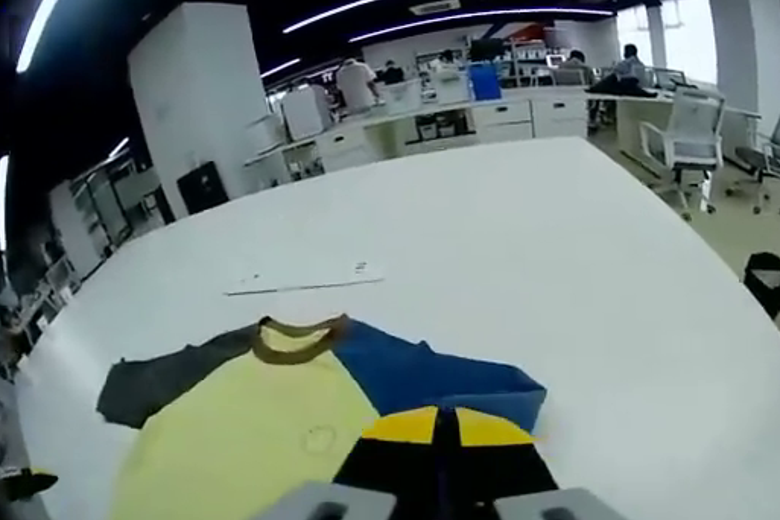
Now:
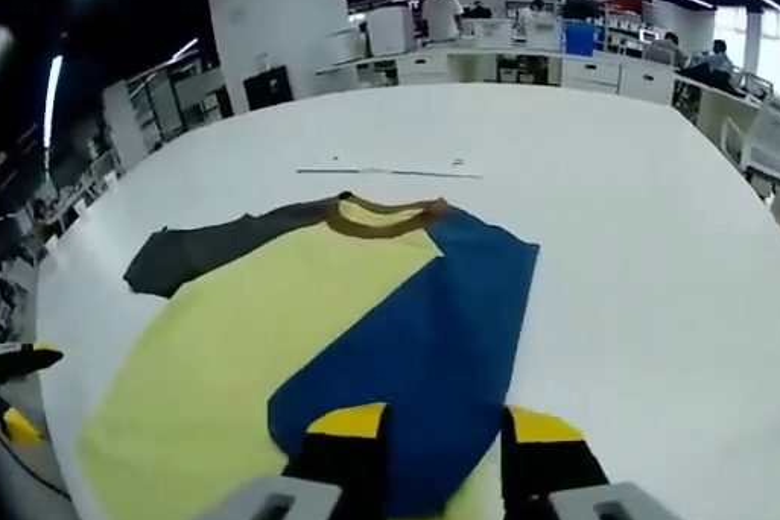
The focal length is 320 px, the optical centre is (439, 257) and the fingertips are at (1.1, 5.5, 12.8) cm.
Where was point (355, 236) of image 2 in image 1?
[277, 363]
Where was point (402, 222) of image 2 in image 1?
[313, 345]
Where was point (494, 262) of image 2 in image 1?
[394, 372]
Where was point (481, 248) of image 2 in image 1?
[384, 360]
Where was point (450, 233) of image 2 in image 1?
[354, 351]
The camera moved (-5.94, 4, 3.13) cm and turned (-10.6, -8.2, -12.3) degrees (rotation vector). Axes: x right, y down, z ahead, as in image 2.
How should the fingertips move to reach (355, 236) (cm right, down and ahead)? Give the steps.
In image 1: (277, 363)
Lens distortion: too large to triangulate
Depth ≈ 29.5 cm
Right of the camera ≈ -7.9 cm
Down from the camera ≈ -2.0 cm
From the fingertips = (right, down, depth) − fingertips = (-7.9, -2.0, 29.5) − (1.1, 5.5, 12.8) = (-9.0, -7.5, 16.7) cm
Is that point where the fingertips would close? no
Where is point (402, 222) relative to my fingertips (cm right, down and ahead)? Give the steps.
In image 1: (313, 345)
Lens distortion: too large to triangulate
Depth ≈ 30.3 cm
Right of the camera = (x − centre x) × depth / focal length = (402 − 439) × 30.3 / 320 = -3.5 cm
Down from the camera = (y − centre y) × depth / focal length = (222 − 257) × 30.3 / 320 = -3.3 cm
From the fingertips = (right, down, depth) − fingertips = (-3.5, -3.3, 30.3) − (1.1, 5.5, 12.8) = (-4.6, -8.8, 17.5) cm
Is that point where the fingertips would close? no
